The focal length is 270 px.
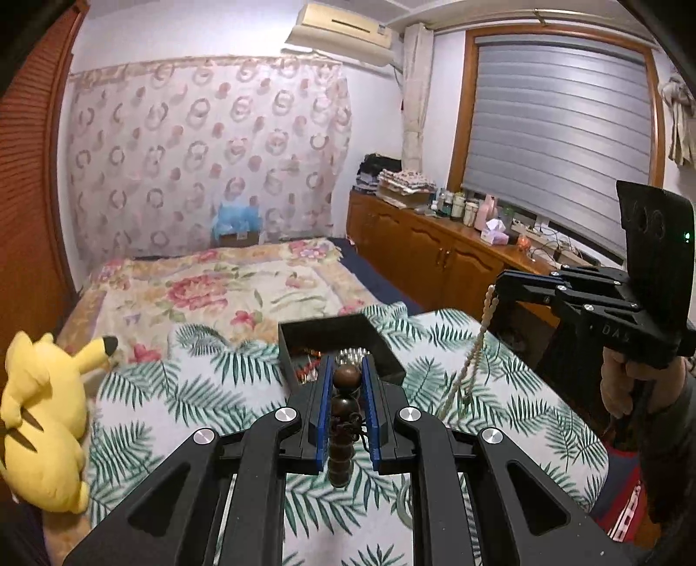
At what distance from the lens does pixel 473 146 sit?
160.1 cm

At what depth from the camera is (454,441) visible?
69 mm

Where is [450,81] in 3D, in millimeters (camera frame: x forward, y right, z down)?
(1497, 816, -1712)

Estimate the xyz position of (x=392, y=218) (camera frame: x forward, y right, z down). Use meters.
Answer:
(1.853, 0.322, -0.562)

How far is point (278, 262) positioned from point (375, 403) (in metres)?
1.279

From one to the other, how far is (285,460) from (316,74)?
2327mm

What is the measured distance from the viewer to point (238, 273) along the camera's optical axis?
45.48 inches

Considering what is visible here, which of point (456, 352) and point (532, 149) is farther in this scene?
point (532, 149)

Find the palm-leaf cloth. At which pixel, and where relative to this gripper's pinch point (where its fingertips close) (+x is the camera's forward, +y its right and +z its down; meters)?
(196, 392), offset (0.157, -0.194, 0.088)

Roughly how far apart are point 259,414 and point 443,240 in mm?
1458

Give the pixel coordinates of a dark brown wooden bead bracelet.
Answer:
(344, 418)

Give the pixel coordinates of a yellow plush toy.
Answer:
(39, 418)

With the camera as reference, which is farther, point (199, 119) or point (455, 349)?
point (199, 119)

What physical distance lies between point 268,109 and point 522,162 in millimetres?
1822

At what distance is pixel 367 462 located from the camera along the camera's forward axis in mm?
251

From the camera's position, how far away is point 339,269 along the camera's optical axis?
132.1cm

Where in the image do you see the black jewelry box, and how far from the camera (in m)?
(339, 344), 0.399 m

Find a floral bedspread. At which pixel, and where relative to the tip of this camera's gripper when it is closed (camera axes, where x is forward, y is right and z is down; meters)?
(226, 288), offset (0.911, -0.506, -0.071)

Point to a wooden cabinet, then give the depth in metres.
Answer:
(440, 257), 1.530 metres

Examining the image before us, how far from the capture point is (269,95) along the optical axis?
4.942 feet

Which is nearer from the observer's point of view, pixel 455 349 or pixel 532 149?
pixel 455 349

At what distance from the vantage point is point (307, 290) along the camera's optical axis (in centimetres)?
110.4

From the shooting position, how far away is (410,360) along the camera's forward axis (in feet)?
1.321
